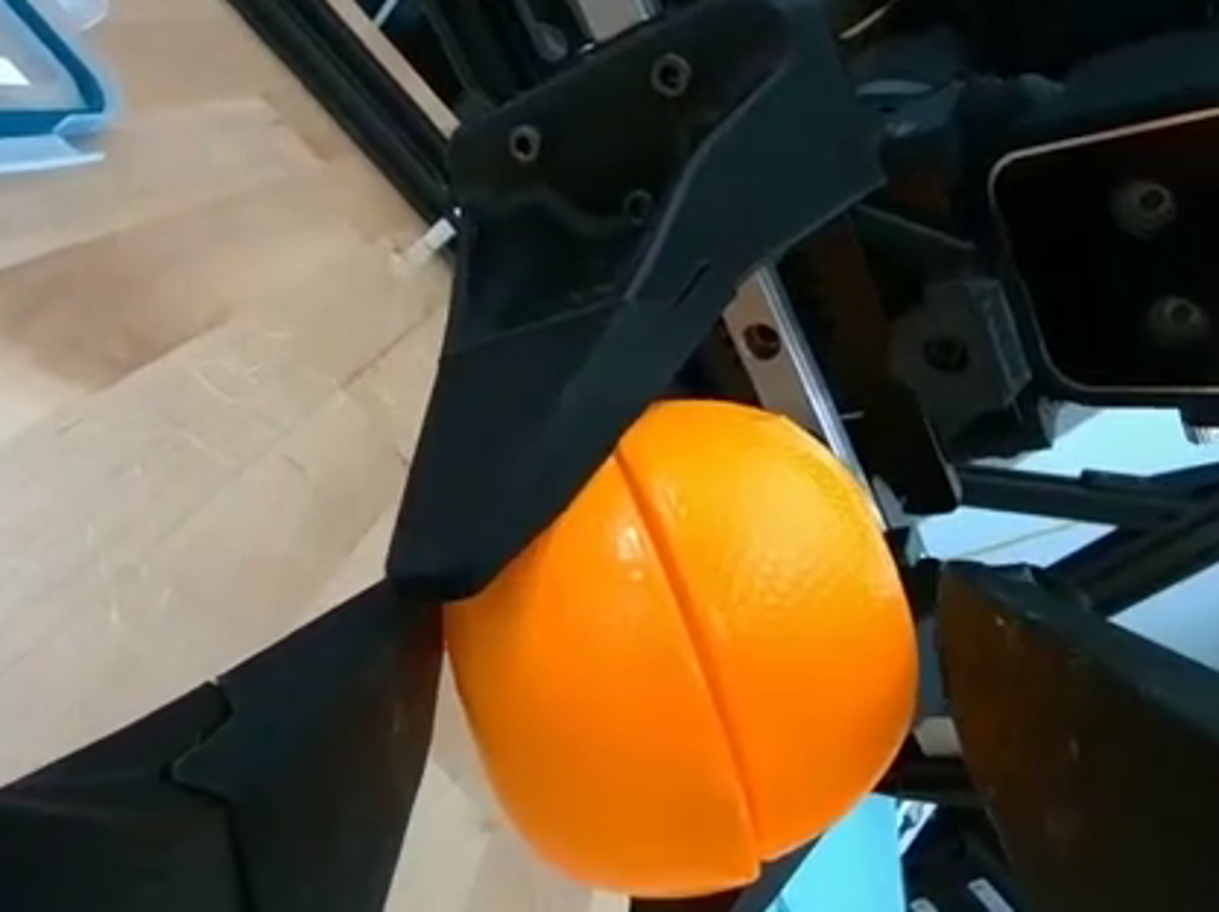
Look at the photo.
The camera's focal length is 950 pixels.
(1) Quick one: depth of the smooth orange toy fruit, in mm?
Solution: 92
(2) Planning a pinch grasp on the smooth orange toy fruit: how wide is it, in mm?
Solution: 51
